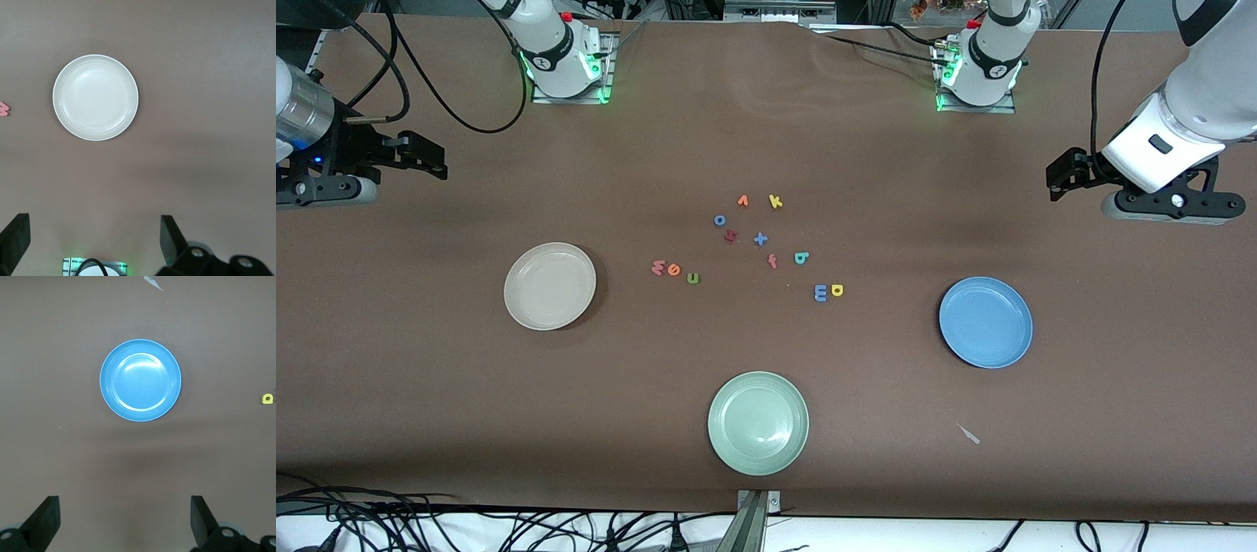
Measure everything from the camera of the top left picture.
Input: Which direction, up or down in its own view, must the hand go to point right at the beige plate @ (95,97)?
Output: up
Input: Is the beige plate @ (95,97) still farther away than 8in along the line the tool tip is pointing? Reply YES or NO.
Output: YES
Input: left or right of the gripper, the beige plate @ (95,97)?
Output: left
